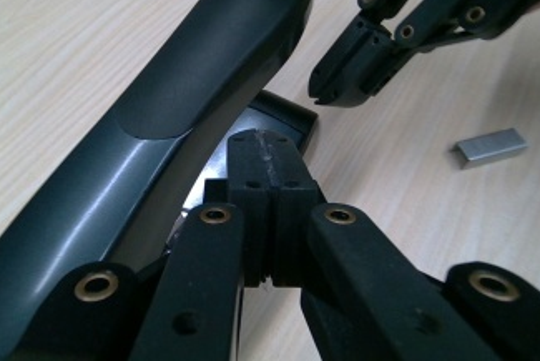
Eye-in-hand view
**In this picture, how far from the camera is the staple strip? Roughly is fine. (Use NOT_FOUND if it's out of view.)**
The staple strip sits about 19 centimeters away.

